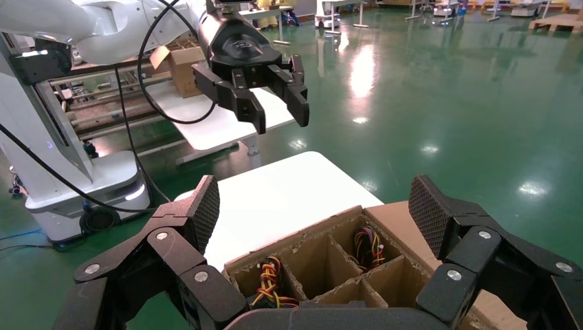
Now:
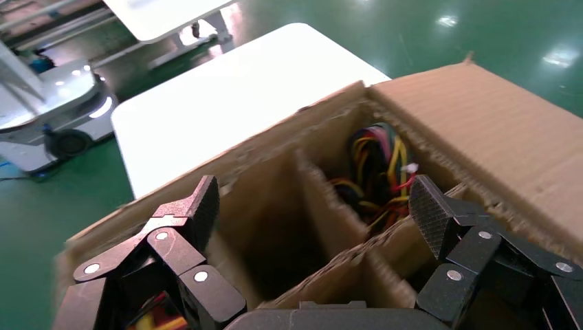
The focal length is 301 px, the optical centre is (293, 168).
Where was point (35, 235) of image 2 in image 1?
[45, 302]
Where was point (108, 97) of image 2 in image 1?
[143, 184]
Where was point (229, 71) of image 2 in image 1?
[263, 180]
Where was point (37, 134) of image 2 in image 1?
[77, 208]
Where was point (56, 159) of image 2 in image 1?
[82, 232]
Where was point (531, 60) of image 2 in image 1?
[492, 192]
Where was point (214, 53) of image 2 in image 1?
[234, 157]
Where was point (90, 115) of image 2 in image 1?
[126, 197]
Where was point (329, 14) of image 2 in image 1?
[332, 138]
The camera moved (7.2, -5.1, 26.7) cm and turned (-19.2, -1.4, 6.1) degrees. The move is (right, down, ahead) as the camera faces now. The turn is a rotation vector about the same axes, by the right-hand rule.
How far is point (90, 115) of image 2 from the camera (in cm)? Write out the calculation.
Same point in image 1: (126, 197)
Lens distortion: small
Without the rotation = (126, 197) rotated by (19.2, 1.4, -6.1) degrees = (132, 113)
Shift in x = 132 - 90 = 42 px
Pixels from centre = 132 - 293 = -161 px
Depth = (focal length * move right - pixels from centre * move ahead) / shift = (301 * 7.2 - (-161) * 26.7) / 42 = (2167.2 - (-4298.7)) / 42 = 6465.9 / 42 = 153.9 cm
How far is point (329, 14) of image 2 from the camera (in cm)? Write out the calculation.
Same point in image 1: (332, 138)
Lens distortion: small
Without the rotation = (332, 138) rotated by (19.2, 1.4, -6.1) degrees = (334, 23)
Shift in y = 23 - 14 = 9 px, too small to triangulate
Depth ≈ 206.6 cm
